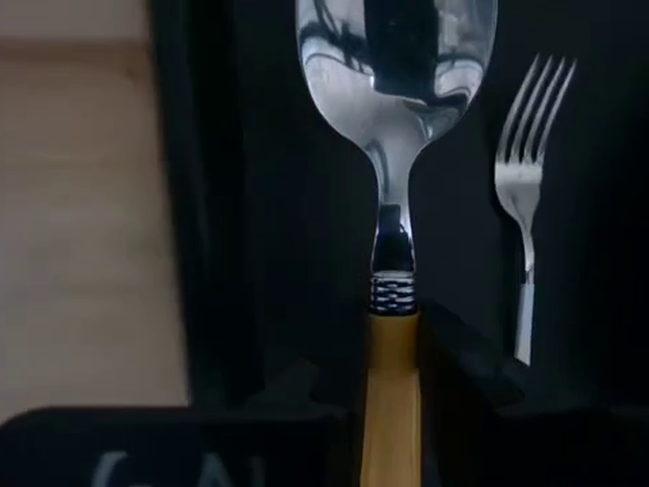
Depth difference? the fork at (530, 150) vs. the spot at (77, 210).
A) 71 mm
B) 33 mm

B

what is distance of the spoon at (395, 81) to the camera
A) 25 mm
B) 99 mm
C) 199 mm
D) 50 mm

B

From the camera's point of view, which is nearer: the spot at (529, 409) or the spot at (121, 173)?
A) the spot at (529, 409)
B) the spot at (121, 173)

A

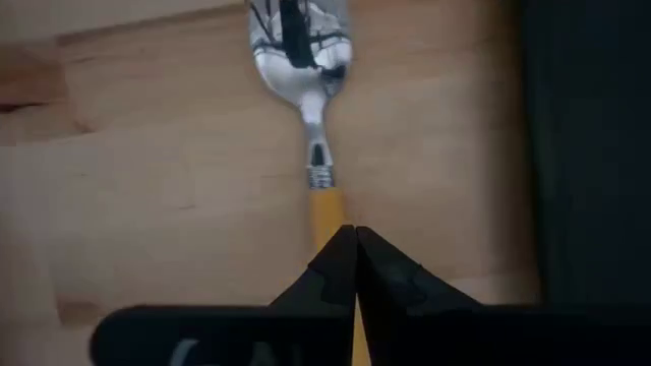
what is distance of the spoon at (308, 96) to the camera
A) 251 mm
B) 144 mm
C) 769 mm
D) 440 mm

B

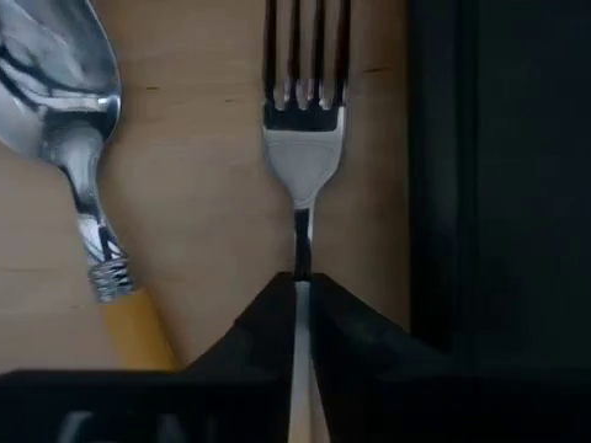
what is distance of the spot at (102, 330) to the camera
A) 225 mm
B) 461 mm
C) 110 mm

C

